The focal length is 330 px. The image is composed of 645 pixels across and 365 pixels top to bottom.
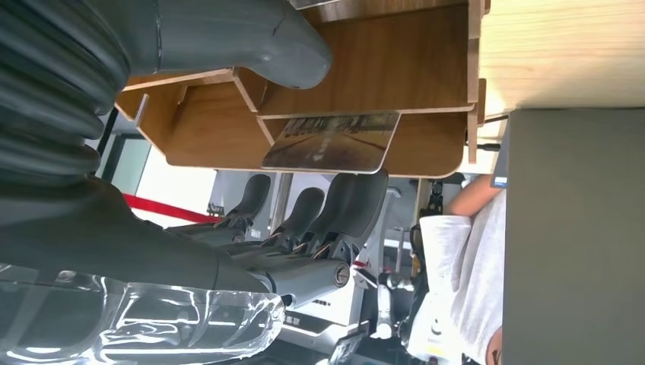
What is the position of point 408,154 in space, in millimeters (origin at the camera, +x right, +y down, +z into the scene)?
(41, -15, 154)

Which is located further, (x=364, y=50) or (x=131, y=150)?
(x=131, y=150)

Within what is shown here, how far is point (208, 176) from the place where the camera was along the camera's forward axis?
3.88 metres

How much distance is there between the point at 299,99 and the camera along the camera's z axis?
155 mm

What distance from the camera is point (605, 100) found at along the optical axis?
11.06 inches

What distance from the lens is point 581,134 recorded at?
0.925 feet

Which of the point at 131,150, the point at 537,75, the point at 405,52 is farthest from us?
the point at 131,150

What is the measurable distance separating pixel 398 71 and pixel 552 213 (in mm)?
196

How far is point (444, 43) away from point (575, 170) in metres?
0.21

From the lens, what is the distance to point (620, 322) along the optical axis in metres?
0.20

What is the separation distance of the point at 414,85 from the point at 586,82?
23.0 cm

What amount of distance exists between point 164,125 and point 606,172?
33.5 cm

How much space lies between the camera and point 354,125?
137mm

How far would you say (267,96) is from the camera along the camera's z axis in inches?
6.43

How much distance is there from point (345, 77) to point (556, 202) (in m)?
0.21

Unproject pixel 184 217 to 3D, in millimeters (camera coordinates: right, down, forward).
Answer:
(-542, 122, 1290)

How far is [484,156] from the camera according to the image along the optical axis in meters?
0.43

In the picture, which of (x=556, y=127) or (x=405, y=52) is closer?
(x=405, y=52)

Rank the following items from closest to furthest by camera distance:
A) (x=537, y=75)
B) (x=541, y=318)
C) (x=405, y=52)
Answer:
1. (x=405, y=52)
2. (x=541, y=318)
3. (x=537, y=75)

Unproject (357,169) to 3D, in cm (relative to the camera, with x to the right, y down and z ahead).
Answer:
(1.3, -0.6, 12.0)

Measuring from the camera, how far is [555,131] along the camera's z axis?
29.2 centimetres

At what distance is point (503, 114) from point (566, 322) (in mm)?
210

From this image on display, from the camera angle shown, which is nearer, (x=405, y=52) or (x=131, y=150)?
(x=405, y=52)
